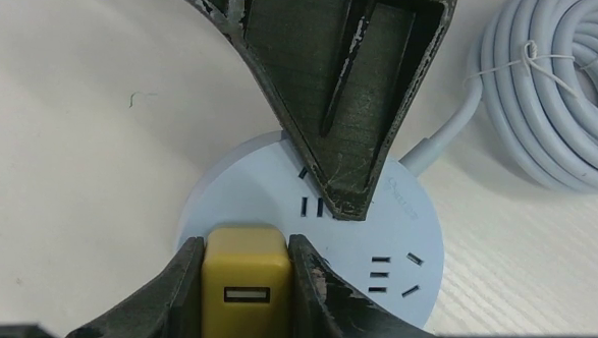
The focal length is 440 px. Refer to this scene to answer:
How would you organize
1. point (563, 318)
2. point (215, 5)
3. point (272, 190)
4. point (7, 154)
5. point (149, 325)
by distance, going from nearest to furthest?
point (149, 325)
point (215, 5)
point (272, 190)
point (563, 318)
point (7, 154)

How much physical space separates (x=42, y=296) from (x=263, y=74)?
0.187m

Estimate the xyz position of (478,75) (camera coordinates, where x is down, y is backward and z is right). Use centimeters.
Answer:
(-4.6, -23.2, 8.9)

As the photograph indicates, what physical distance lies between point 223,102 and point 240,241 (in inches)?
5.72

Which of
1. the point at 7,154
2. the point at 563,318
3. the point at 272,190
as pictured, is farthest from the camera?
the point at 7,154

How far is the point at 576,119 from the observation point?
216 millimetres

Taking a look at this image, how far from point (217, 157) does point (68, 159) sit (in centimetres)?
9.1

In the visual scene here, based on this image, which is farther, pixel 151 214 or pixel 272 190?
pixel 151 214

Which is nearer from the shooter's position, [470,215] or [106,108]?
[470,215]

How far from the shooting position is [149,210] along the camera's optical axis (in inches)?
9.47

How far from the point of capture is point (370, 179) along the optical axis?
157 millimetres

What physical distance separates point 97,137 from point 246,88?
0.094 metres

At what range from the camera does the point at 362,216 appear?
0.165 meters

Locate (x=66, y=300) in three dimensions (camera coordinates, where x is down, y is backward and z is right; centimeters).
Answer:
(7.2, -22.6, -12.8)

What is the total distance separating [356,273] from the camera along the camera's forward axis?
17.4 centimetres

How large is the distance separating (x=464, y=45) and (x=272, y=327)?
0.698 feet

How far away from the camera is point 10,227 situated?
238 mm

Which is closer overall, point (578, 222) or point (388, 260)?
point (388, 260)

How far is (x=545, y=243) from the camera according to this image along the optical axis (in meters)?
0.233

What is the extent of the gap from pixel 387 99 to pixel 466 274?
0.407 ft

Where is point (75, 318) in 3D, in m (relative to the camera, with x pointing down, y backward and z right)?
(0.081, -0.224, -0.121)

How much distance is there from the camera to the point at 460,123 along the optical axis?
0.213 m

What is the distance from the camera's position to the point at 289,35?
136 mm
